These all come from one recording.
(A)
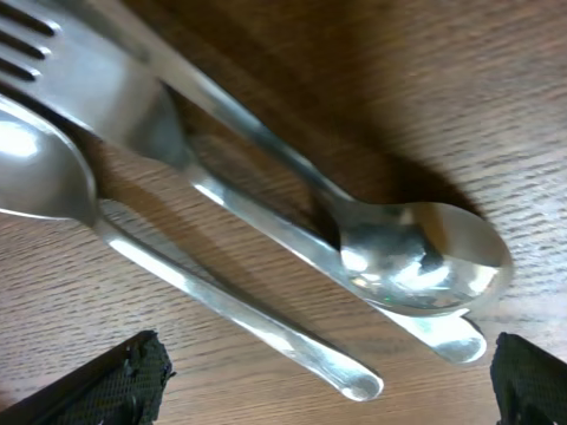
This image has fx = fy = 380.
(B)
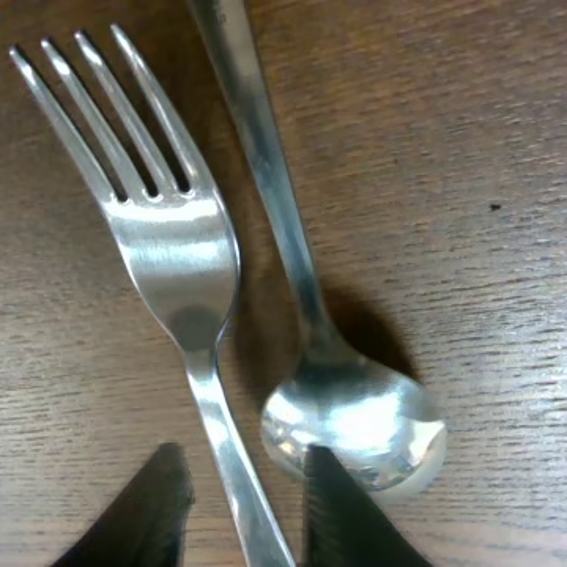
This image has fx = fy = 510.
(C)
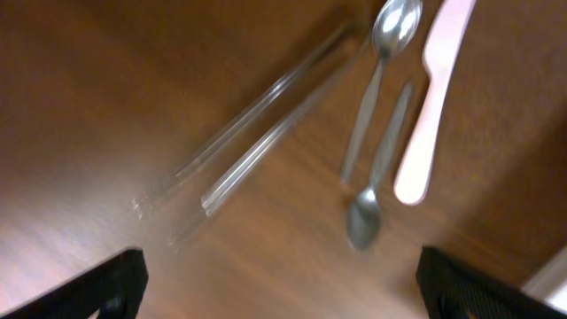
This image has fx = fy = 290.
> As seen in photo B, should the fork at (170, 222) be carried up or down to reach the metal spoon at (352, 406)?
Down.
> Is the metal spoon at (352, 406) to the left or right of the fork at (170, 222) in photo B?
Right.
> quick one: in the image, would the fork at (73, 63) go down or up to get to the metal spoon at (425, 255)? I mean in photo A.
Down.
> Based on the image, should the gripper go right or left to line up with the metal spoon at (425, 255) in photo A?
Right.
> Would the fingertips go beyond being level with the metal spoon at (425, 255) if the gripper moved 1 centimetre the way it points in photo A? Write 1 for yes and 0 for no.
0
